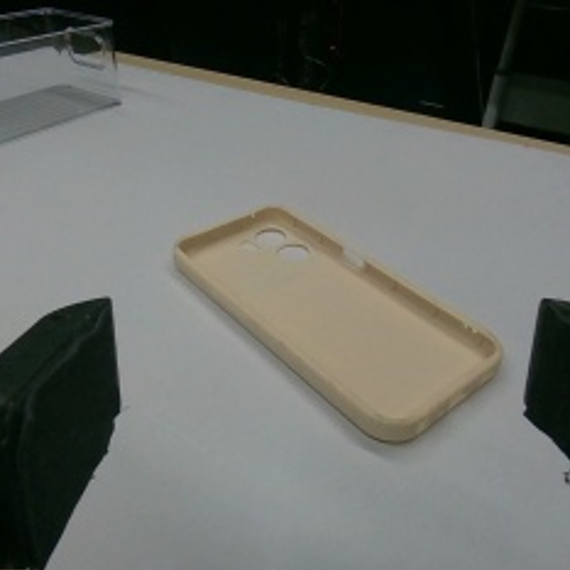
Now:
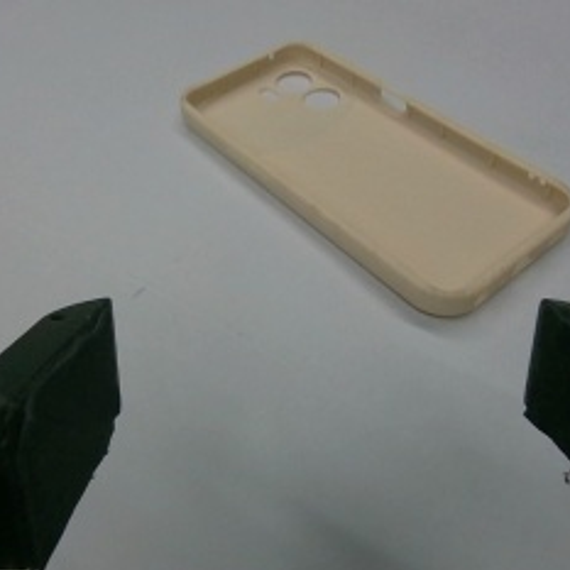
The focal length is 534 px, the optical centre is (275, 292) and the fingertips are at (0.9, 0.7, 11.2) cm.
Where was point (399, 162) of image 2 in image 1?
[357, 309]
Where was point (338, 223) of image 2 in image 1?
[302, 358]
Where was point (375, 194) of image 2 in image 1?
[335, 335]
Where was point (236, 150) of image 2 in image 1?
[218, 292]
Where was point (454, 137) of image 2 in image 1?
[402, 290]
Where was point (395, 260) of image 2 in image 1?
[348, 391]
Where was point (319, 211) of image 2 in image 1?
[286, 347]
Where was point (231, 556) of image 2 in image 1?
out of view
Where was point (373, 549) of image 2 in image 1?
out of view
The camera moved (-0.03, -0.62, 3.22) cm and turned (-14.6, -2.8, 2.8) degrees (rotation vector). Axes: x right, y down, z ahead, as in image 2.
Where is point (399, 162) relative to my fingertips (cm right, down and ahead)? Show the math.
Match in image 1: (357, 309)
Lens distortion: small, but there's too little parallax to triangulate reliably
Depth by eye: about 22.7 cm
Right of the camera = (x - centre x) * depth / focal length = (399 - 275) * 22.7 / 534 = 5.3 cm
Down from the camera = (y - centre y) * depth / focal length = (162 - 292) * 22.7 / 534 = -5.5 cm
Offset = (right, down, depth) - fingertips = (5.3, -5.5, 22.7) - (0.9, 0.7, 11.2) = (4.4, -6.2, 11.5) cm
If I closed now, would that point be between the fingertips? no
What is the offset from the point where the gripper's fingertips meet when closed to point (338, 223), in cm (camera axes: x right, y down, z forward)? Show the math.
Match in image 1: (302, 358)
Lens distortion: small
Corrected for the turn = (302, 358) rotated by (14.6, 2.8, -2.8) degrees = (328, 219)
Shift in x = 328 - 338 = -10 px
Pixels from centre = 328 - 275 = 53 px
Depth = (focal length * move right - pixels from centre * move ahead) / shift = (534 * (-0.03) - 53 * 3.22) / (-10) = (-16.02 - 170.66) / (-10) = -186.68 / (-10) = 18.7 cm
Right of the camera = (x - centre x) * depth / focal length = (338 - 275) * 18.7 / 534 = 2.2 cm
Down from the camera = (y - centre y) * depth / focal length = (223 - 292) * 18.7 / 534 = -2.4 cm
Offset = (right, down, depth) - fingertips = (2.2, -2.4, 18.7) - (0.9, 0.7, 11.2) = (1.3, -3.1, 7.5) cm
If I closed now, would that point be between the fingertips? no
